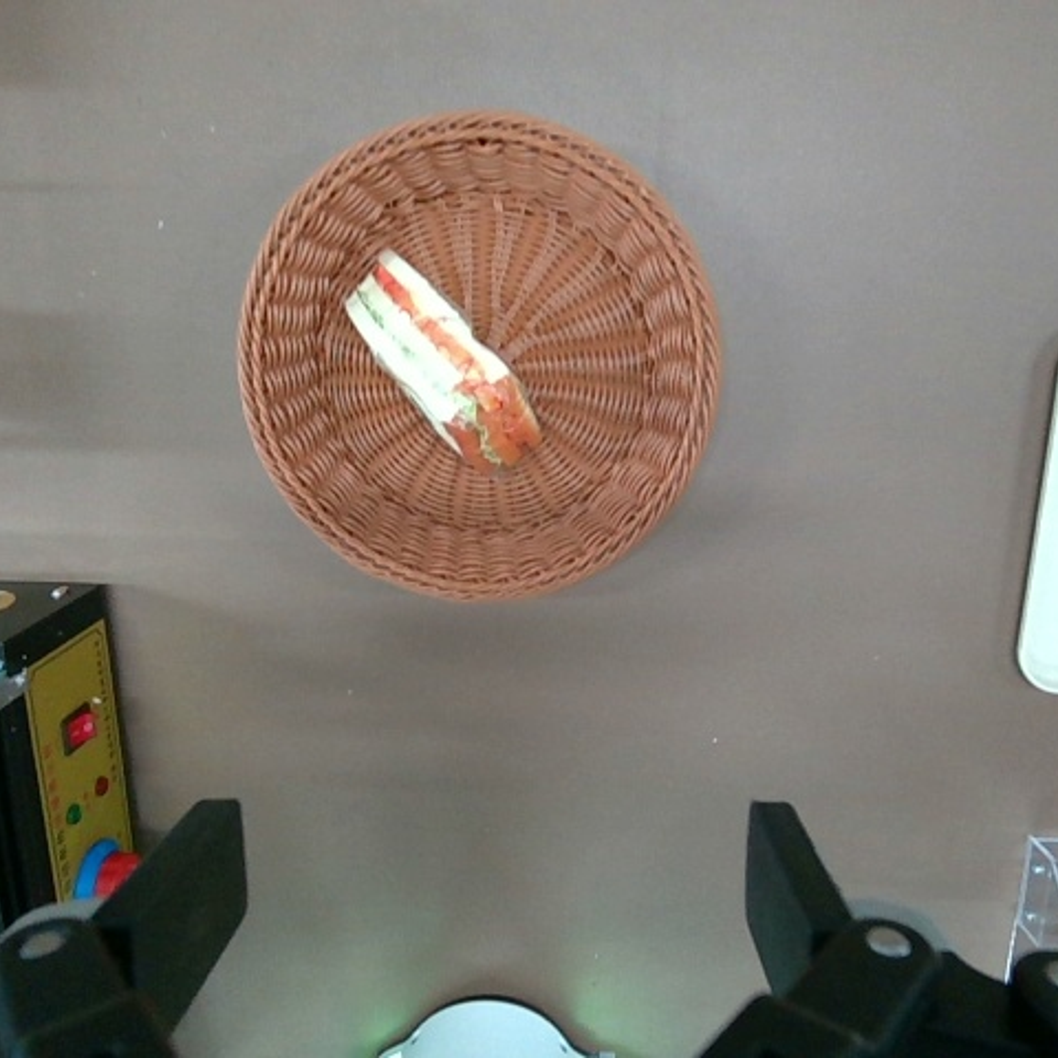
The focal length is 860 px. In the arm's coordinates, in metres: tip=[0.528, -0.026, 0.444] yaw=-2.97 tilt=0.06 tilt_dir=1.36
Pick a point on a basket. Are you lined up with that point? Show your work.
Basket: at (571, 270)
Going straight down, the gripper lands at: (557, 480)
Error right in the image ≈ 0.011 m
Error up in the image ≈ 0.136 m
Image right, in the arm's axes = (cos(yaw), sin(yaw)) = (cos(-2.97), sin(-2.97)) = (-0.985, -0.171)
Image up, in the arm's axes = (-sin(yaw), cos(yaw)) = (0.171, -0.985)
Move = error right · image right + error up · image up = 0.011 · (-0.985, -0.171) + 0.136 · (0.171, -0.985) = (0.012, -0.136) m
New position = tip + move = (0.528, -0.026) + (0.012, -0.136) = (0.540, -0.162) m
Distance to move = √(0.012² + (-0.136)²) = 0.137 m
Lined up (within 0.02 m)? 0.137 ≥ 0.02, so no
